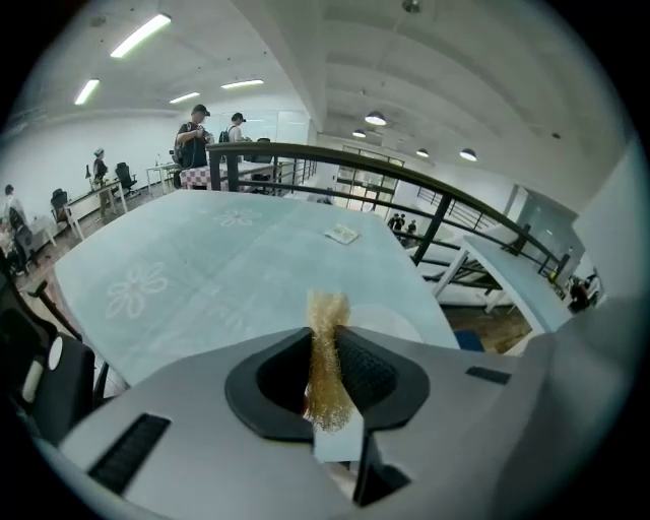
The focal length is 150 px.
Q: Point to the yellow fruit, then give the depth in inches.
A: not in the image
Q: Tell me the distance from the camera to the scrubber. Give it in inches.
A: 3.8 in
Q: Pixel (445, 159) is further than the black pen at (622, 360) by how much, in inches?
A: no black pen in this image
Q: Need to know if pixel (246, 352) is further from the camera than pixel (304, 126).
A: no
